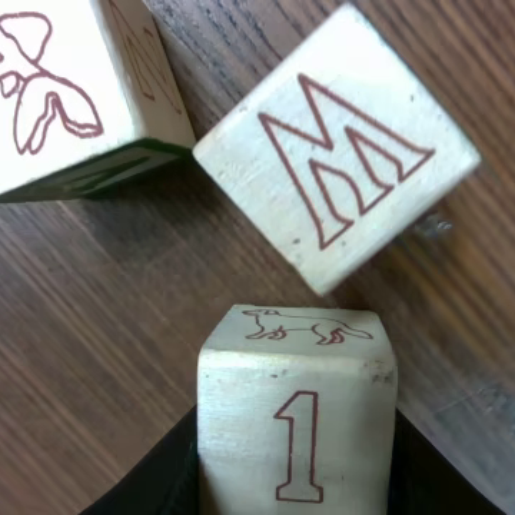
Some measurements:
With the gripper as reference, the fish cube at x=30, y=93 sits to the left.
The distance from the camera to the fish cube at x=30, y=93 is 0.066 metres.
